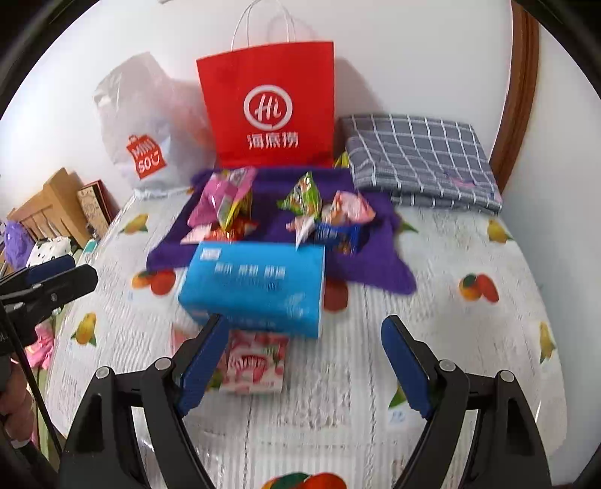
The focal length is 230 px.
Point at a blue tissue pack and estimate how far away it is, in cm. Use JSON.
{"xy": [266, 286], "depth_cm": 22.4}
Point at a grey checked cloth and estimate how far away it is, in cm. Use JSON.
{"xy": [428, 162], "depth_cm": 38.7}
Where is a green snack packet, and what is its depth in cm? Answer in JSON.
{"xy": [303, 199], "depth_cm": 33.4}
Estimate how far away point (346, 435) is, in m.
0.174
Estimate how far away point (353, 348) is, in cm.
23.7
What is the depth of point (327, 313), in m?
0.268
